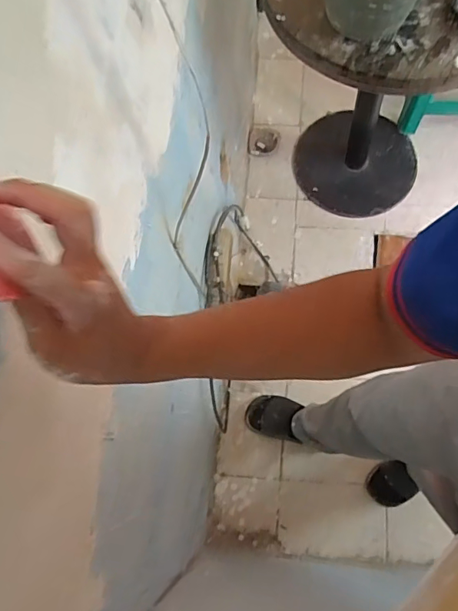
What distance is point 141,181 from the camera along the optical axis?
2.351 ft

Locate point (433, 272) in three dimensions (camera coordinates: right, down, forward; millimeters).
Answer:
(151, -25, 338)

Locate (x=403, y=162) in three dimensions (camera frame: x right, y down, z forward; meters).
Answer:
(0.640, -0.520, 1.680)

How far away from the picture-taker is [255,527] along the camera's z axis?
1.371m

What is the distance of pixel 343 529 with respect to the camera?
1354 mm

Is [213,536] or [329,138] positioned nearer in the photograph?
[213,536]

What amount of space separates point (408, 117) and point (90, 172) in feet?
4.790

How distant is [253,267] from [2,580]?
125.3 cm

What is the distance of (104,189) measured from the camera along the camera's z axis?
0.600 m

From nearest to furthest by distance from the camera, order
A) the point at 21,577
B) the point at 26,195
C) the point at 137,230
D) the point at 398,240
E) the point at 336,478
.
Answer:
the point at 26,195
the point at 21,577
the point at 137,230
the point at 336,478
the point at 398,240

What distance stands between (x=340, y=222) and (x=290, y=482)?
844 millimetres

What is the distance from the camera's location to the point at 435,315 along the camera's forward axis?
34.0 cm

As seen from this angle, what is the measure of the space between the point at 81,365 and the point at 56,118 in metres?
0.256

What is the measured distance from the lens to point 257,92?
71.48 inches

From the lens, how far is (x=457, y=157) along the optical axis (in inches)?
62.81

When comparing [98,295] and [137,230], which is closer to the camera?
[98,295]

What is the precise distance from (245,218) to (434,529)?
1.092 m

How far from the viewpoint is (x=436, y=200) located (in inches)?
62.74

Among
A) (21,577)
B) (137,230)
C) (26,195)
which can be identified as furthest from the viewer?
(137,230)

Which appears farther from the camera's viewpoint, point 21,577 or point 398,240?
point 398,240

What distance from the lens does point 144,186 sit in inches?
28.77

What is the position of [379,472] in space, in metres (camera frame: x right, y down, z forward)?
(0.422, 0.461, 1.314)

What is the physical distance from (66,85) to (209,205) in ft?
2.233
